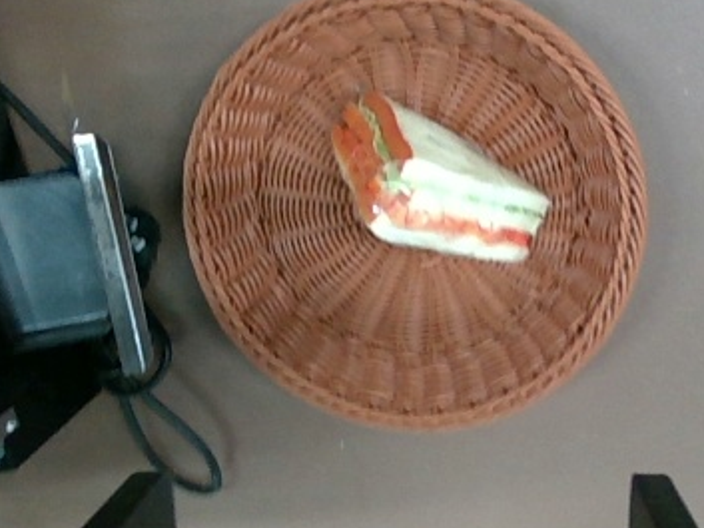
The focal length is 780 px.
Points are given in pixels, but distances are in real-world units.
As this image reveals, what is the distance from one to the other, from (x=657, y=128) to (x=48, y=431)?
0.45 meters

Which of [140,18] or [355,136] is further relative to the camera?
[140,18]

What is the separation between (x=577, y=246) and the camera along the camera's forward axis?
51.6 cm

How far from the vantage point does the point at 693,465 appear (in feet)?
1.86

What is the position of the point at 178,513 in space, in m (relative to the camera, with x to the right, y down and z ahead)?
(-0.137, 0.200, 0.656)

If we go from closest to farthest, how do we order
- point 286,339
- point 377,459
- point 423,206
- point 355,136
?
point 423,206, point 355,136, point 286,339, point 377,459

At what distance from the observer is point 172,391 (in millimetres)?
623

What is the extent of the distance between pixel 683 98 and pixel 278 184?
283 millimetres

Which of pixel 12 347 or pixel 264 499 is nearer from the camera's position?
pixel 12 347

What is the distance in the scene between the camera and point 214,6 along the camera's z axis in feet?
1.74

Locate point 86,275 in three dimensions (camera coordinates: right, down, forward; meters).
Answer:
(-0.170, 0.007, 0.534)

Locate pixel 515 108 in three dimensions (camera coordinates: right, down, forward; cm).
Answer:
(10.8, -10.3, 50.0)

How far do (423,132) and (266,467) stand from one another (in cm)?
31.7

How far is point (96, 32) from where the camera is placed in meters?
0.55

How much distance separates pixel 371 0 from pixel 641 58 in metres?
0.18

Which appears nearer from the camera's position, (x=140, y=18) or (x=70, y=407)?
(x=140, y=18)

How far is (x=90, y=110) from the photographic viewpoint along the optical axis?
0.57 metres

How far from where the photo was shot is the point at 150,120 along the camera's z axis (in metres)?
0.56

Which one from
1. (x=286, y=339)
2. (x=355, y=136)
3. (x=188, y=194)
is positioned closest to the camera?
(x=355, y=136)

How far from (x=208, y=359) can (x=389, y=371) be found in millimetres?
143

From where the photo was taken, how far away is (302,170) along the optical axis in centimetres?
54.1

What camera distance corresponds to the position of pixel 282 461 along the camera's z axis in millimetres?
626

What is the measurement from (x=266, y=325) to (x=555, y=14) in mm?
287
